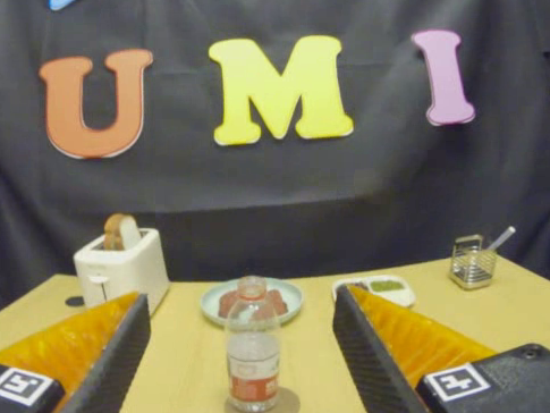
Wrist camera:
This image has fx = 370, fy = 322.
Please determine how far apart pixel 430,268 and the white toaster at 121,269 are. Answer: approximately 71.1 centimeters
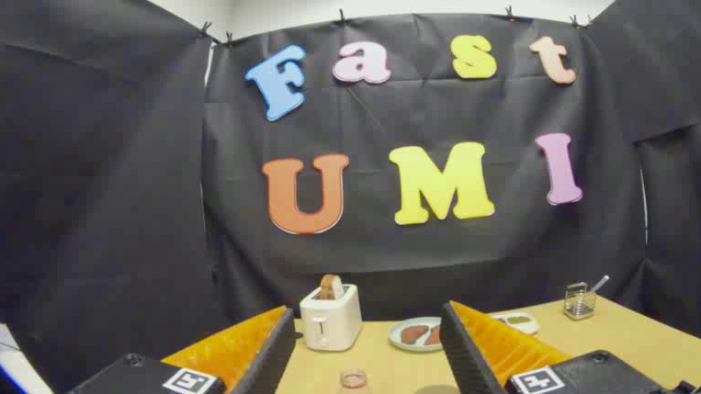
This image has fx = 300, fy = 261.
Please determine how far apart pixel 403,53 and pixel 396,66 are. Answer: approximately 8.5 centimeters
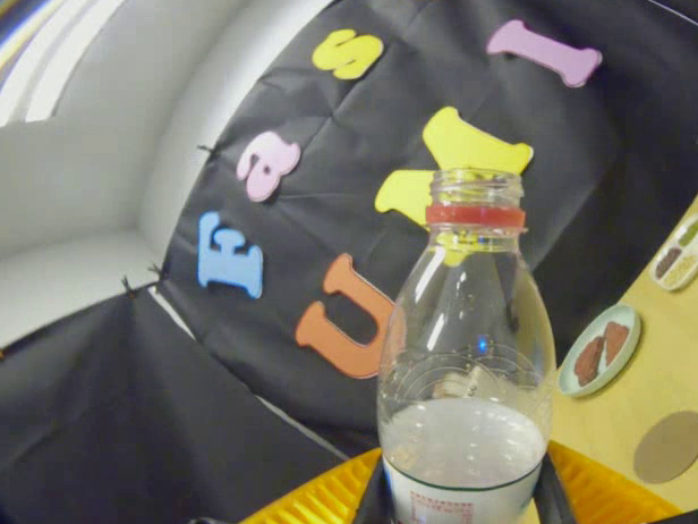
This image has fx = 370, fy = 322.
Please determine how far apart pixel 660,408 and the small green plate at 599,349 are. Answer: approximately 27.0 centimeters
